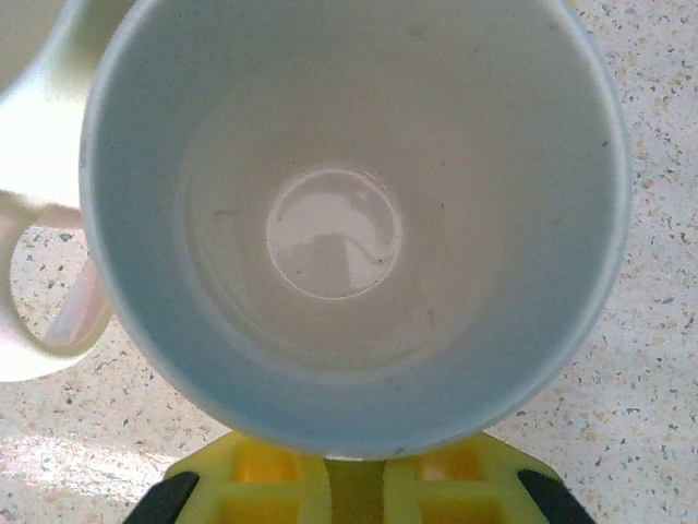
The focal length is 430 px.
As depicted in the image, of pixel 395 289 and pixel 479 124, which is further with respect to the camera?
pixel 395 289

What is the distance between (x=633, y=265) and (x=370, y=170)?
11.7 centimetres

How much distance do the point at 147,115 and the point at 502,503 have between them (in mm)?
78

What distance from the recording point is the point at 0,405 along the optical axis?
15.5cm

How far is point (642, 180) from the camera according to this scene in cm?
17.5

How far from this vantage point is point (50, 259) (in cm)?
15.9

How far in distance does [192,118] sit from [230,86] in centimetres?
1.0

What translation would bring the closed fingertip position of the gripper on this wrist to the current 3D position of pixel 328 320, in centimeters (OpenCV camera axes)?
(-0.8, -1.9, 3.3)

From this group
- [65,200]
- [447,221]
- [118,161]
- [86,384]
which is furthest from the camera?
[86,384]

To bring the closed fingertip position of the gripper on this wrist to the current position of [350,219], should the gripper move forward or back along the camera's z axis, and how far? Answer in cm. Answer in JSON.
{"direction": "forward", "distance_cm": 5.8}

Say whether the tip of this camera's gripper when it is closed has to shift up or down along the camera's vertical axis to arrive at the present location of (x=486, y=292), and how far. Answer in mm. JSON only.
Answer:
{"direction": "up", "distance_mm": 29}

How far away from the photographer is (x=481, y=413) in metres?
0.06

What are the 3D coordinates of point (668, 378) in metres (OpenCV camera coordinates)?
(0.128, 0.045, 0.171)

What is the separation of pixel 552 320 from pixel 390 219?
8.8 cm

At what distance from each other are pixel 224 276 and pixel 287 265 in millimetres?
51

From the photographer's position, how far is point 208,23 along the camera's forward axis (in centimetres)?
6.8

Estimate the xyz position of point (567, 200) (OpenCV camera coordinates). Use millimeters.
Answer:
(38, -12, 75)

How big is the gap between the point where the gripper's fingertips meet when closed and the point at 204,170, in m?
0.07

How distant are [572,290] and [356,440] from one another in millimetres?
41

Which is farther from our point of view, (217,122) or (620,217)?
(217,122)

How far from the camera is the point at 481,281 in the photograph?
9.5cm

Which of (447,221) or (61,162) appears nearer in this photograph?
(61,162)

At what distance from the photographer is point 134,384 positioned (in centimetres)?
15.8

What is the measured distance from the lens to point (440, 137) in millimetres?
106

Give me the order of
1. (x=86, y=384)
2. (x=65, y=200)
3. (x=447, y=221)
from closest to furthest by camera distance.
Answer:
1. (x=65, y=200)
2. (x=447, y=221)
3. (x=86, y=384)

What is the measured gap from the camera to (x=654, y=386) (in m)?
0.17

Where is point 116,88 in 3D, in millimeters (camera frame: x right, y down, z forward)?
(-33, -25, 60)
